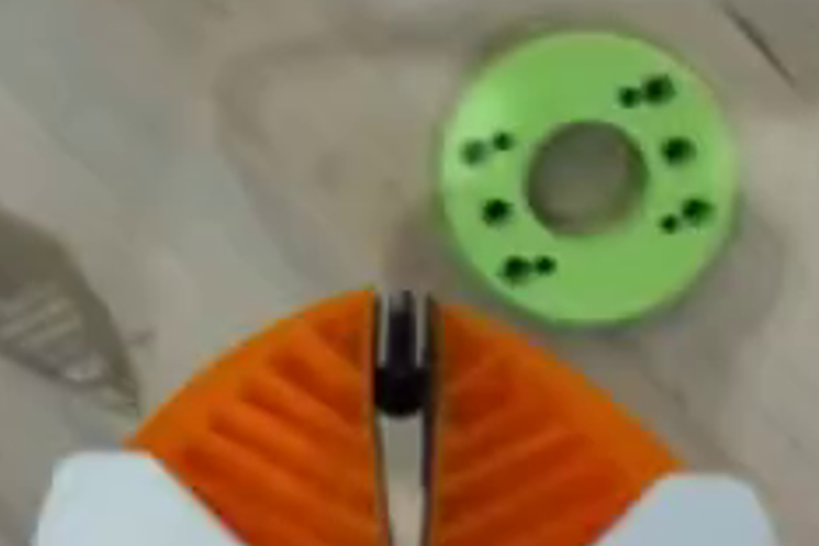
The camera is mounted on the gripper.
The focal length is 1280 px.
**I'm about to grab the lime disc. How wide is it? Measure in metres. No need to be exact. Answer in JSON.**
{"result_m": 0.09}

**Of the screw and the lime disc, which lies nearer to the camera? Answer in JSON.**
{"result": "screw"}

